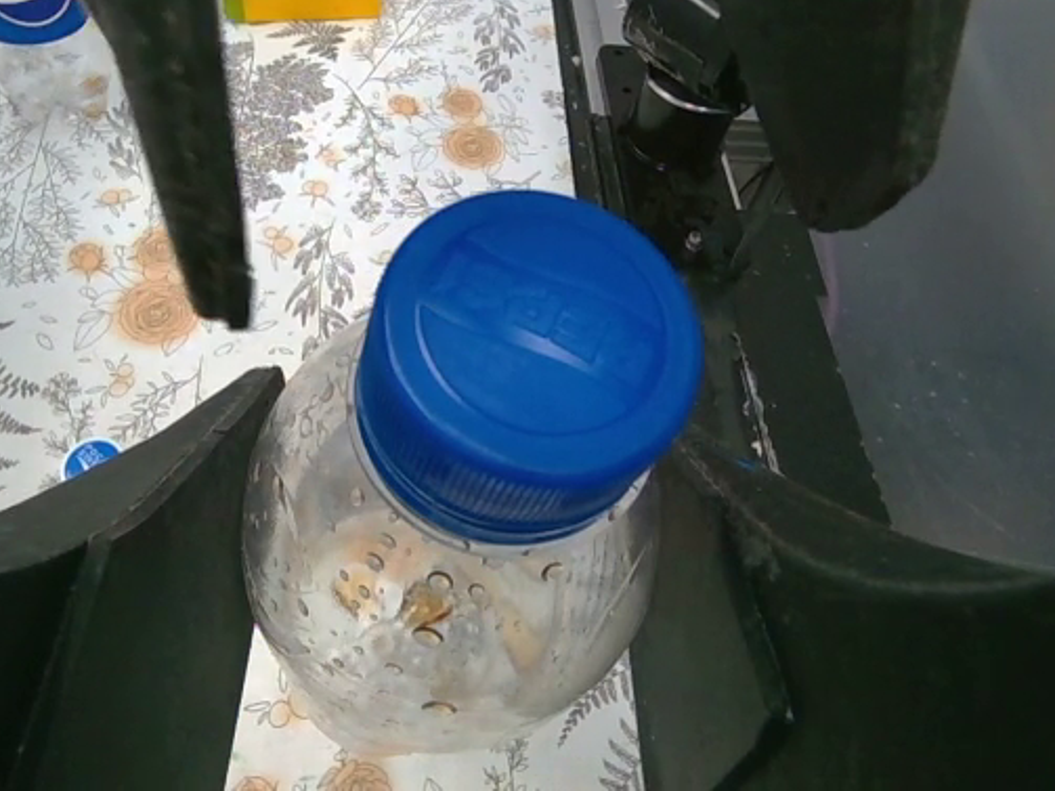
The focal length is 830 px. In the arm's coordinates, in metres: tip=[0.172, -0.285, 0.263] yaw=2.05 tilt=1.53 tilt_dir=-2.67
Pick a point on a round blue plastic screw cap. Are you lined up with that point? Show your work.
Round blue plastic screw cap: at (533, 359)
Spot straight below the gripper: (401, 691)
Offset right in the image: about 0.002 m
Offset up in the image: about -0.039 m, ignoring height (the point only appears above the landing spot because of the viewpoint)
Image right, in the arm's axes = (cos(yaw), sin(yaw)) = (cos(2.05), sin(2.05)) = (-0.461, 0.887)
Image up, in the arm's axes = (-sin(yaw), cos(yaw)) = (-0.887, -0.461)
Move = offset right * image right + offset up * image up = 0.002 * (-0.461, 0.887) + (-0.039) * (-0.887, -0.461) = (0.034, 0.020) m
Target = tip + move = (0.172, -0.285) + (0.034, 0.020) = (0.206, -0.265) m
Length of the move = sqrt(0.034^2 + 0.020^2) = 0.039 m
Lined up (within 0.02 m)? 0.039 >= 0.02, so no
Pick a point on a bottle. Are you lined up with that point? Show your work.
Bottle: at (449, 529)
Spot straight below the gripper: (401, 691)
Offset right in the image: about -0.004 m
Offset up in the image: about -0.046 m, ignoring height (the point only appears above the landing spot because of the viewpoint)
Image right, in the arm's axes = (cos(yaw), sin(yaw)) = (cos(2.05), sin(2.05)) = (-0.461, 0.887)
Image up, in the arm's axes = (-sin(yaw), cos(yaw)) = (-0.887, -0.461)
Move = offset right * image right + offset up * image up = -0.004 * (-0.461, 0.887) + (-0.046) * (-0.887, -0.461) = (0.043, 0.018) m
Target = tip + move = (0.172, -0.285) + (0.043, 0.018) = (0.215, -0.267) m
Length of the move = sqrt(0.043^2 + 0.018^2) = 0.047 m
Lined up (within 0.02 m)? 0.047 >= 0.02, so no
